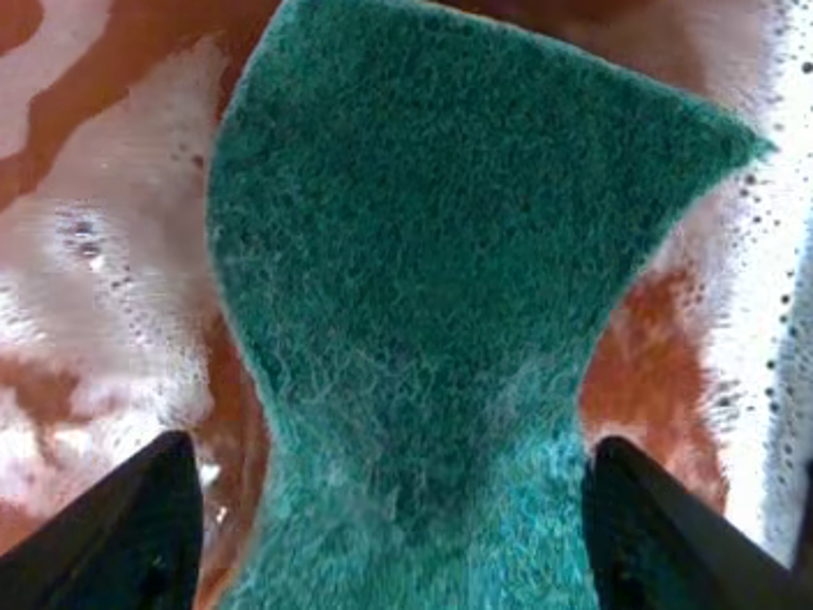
Prompt: Robot: what's my move to the green sponge at (x=435, y=255) in my own frame, on all axes?
(A) right by 0.6 cm, up by 2.5 cm, forward by 1.2 cm
(B) right by 0.6 cm, down by 2.5 cm, forward by 1.2 cm
Response: A

